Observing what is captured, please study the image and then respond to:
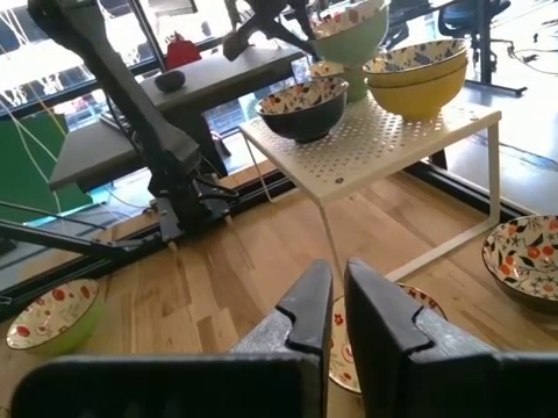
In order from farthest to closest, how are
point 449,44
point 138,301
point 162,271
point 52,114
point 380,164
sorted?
1. point 52,114
2. point 162,271
3. point 138,301
4. point 449,44
5. point 380,164

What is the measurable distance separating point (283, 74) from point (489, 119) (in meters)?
0.807

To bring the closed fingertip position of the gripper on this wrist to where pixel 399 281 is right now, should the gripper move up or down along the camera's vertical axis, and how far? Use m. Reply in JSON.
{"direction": "down", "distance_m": 0.069}

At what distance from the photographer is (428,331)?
6.3 centimetres

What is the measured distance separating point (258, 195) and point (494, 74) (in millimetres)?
3349

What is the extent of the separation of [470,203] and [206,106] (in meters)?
0.783

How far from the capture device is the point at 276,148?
0.505 metres

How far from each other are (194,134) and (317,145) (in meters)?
0.717

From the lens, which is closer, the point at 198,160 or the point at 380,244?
the point at 380,244

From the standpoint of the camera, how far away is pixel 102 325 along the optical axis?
1.824 ft

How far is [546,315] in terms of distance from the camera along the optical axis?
0.348 m

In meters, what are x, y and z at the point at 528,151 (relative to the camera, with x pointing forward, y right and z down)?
(2.088, 1.450, -0.335)

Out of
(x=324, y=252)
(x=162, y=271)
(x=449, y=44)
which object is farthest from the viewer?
(x=162, y=271)

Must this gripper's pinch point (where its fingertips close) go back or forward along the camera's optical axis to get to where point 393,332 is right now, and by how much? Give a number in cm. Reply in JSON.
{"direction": "back", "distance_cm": 4.4}

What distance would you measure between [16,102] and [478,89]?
12.139 ft

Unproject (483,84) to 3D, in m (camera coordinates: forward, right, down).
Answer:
(3.095, 1.742, -1.068)

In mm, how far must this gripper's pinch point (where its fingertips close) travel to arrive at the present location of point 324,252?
434

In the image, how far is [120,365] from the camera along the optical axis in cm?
3.6

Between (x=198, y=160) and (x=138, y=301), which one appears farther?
(x=198, y=160)

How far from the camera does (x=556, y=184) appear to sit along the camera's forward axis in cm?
177.9

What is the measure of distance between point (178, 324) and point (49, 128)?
3.172 m

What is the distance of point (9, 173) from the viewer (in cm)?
299.2

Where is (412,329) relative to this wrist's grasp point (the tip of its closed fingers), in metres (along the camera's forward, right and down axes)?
(-0.044, 0.005, 0.002)

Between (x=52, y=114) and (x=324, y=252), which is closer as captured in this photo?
(x=324, y=252)

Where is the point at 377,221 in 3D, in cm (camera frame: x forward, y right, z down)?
(56.3, 14.9, 1.8)

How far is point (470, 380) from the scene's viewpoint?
0.131 ft

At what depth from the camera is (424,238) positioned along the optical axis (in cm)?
49.8
